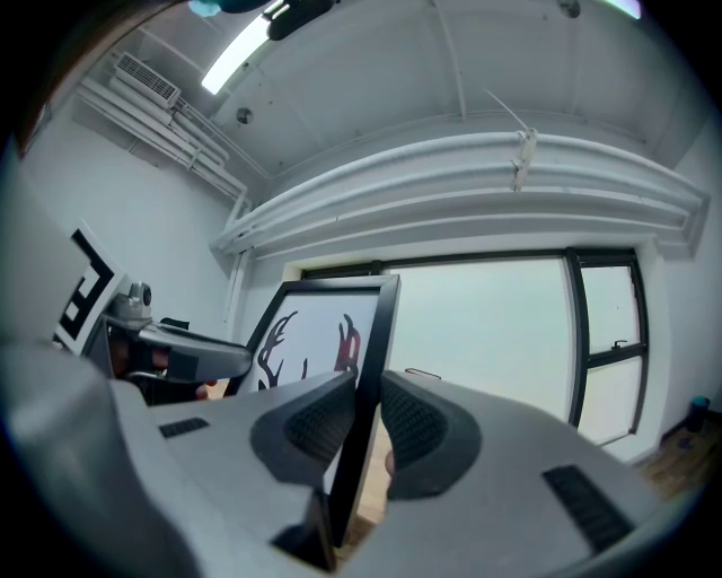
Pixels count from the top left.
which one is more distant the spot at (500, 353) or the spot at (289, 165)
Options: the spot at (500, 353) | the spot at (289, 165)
the spot at (289, 165)
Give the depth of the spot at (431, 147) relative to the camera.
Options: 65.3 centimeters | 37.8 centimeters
65.3 centimeters
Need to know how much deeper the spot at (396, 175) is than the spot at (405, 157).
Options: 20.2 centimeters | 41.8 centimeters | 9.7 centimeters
20.2 centimeters
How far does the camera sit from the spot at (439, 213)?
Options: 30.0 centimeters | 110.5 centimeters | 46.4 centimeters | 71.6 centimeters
110.5 centimeters
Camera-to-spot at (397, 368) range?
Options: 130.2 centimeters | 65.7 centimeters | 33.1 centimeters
130.2 centimeters
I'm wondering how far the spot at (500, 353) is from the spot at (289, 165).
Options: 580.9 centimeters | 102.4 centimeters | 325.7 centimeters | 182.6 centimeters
325.7 centimeters
